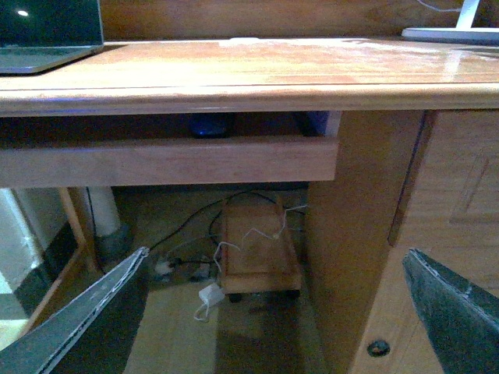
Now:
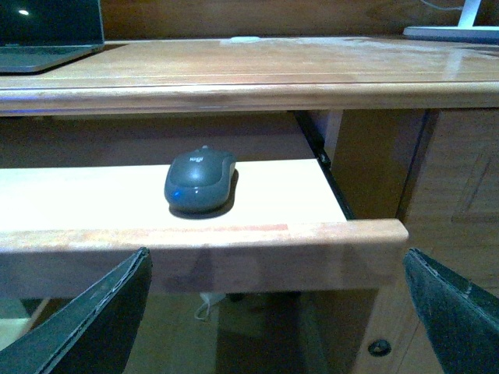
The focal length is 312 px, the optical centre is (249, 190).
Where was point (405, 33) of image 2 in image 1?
[404, 34]
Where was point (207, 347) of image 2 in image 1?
[206, 347]
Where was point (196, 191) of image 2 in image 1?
moved
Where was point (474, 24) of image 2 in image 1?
[472, 26]
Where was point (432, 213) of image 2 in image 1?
[430, 214]
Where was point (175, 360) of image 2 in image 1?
[174, 361]
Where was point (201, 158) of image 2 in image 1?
moved
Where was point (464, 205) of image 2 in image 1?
[462, 205]
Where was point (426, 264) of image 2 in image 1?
on the gripper
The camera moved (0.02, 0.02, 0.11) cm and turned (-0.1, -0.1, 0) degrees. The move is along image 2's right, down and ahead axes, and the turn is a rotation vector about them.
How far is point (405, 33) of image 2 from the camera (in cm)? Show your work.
Same point in image 1: (404, 34)
Lens distortion: small
With the camera's turn undone = (404, 34) rotated by (0.1, 0.1, 0) degrees = (405, 33)
Parallax in x = 405 - 405 = 0 px, too small to triangulate
Estimated depth ~ 62.8 cm
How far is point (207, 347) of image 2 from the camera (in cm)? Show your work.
Same point in image 1: (206, 347)
Lens distortion: small
With the camera's turn undone = (206, 347) rotated by (0.1, 0.1, 0) degrees = (207, 346)
Parallax in y = 346 - 347 = -1 px, too small to triangulate
Estimated depth ~ 86.2 cm
